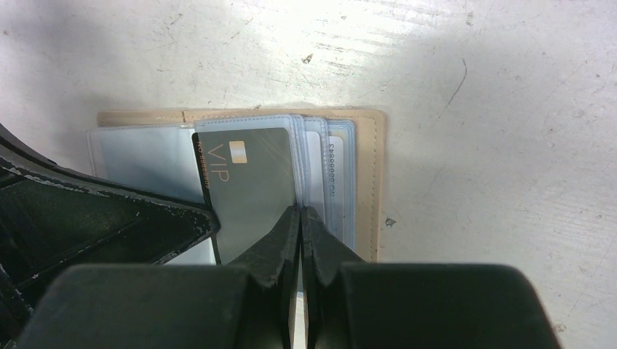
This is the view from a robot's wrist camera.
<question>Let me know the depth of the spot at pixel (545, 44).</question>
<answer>Its depth is about 11.8 centimetres.</answer>
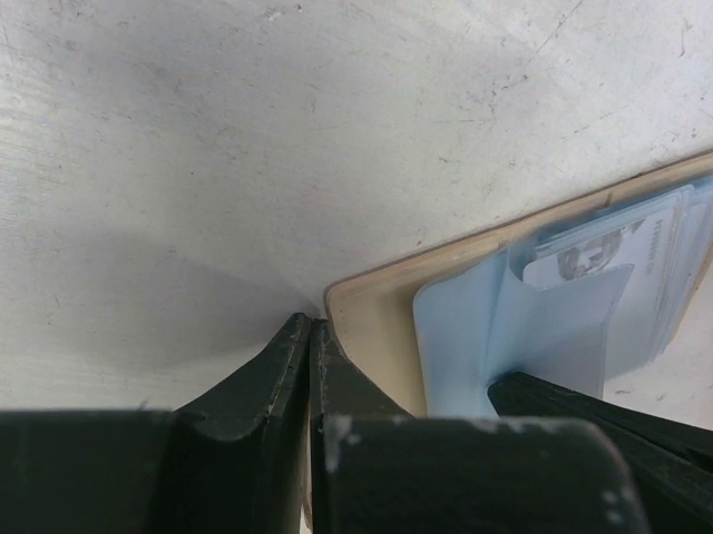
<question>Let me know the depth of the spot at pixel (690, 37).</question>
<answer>Its depth is about 14.6 centimetres.</answer>
